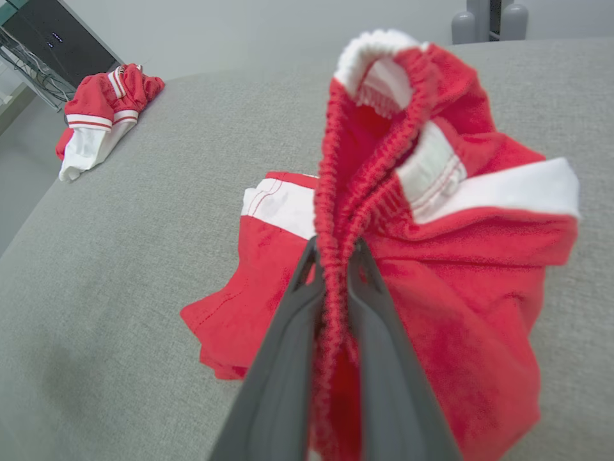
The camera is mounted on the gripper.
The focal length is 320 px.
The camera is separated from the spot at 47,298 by 352 mm.
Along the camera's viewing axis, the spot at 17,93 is 2243 mm out.
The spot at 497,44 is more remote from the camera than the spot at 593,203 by 105 mm.
